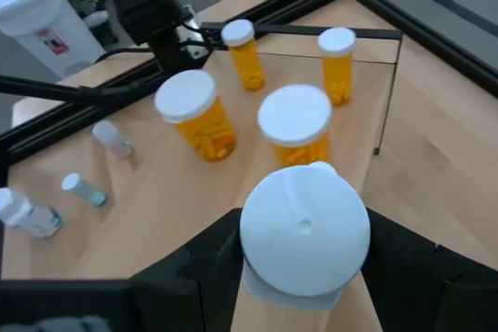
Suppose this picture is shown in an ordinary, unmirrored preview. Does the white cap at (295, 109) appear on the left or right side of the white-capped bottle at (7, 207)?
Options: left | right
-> right
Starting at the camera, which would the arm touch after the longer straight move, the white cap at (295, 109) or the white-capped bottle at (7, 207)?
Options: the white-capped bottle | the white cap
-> the white-capped bottle
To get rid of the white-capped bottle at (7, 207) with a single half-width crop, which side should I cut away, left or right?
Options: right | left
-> left
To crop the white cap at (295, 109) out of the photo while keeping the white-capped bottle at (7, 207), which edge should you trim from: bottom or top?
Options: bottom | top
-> top
